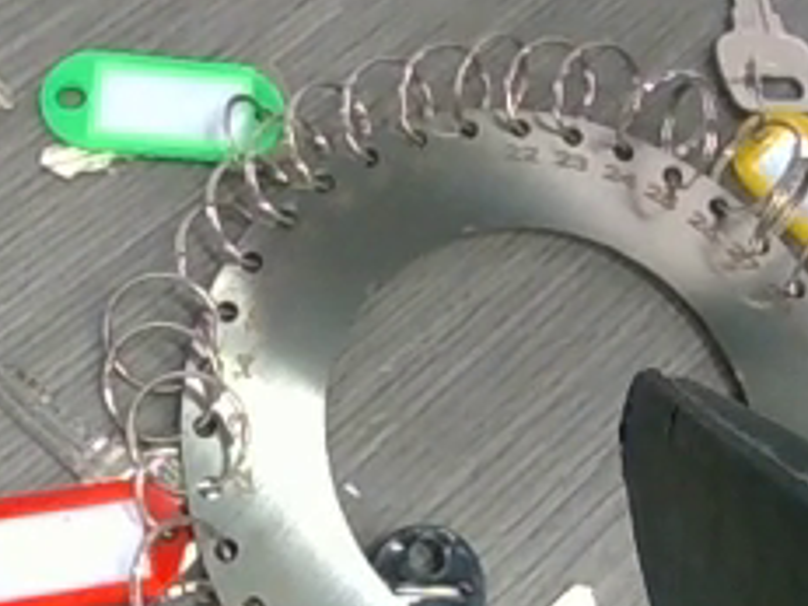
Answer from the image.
Tap the green tag at column 103, row 99 on its left side, camera view. Does the green tag at column 103, row 99 end up farther or closer, relative to the plain silver key at column 771, row 75?
Answer: closer
If I put my fingers on the left side of the red tag at column 50, row 555, from the camera's view, are they between the red tag at column 50, row 555 and the plain silver key at column 771, row 75?
Answer: no
